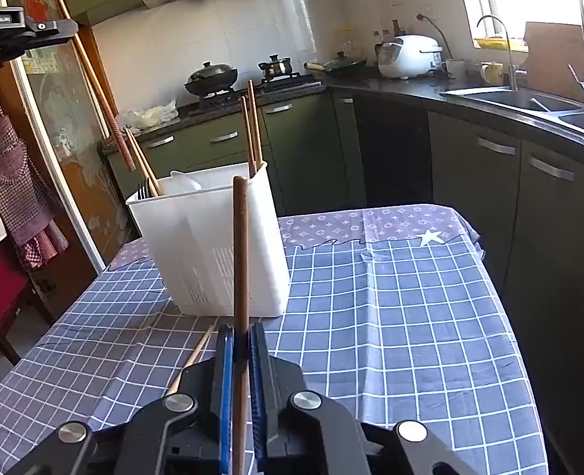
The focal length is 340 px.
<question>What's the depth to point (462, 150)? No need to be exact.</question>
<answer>around 89 centimeters</answer>
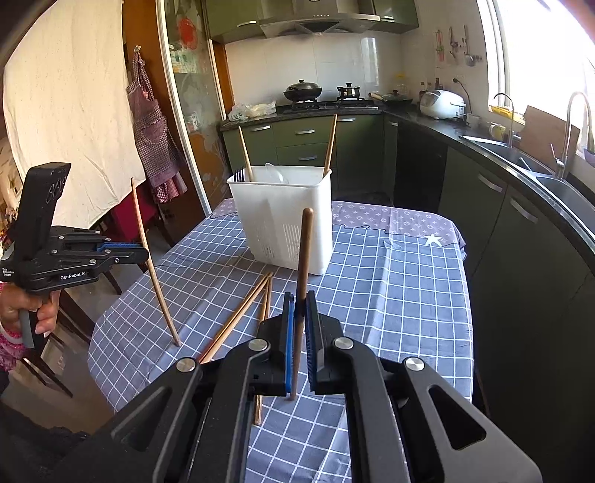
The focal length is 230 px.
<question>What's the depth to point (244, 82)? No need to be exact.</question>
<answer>around 174 centimeters</answer>
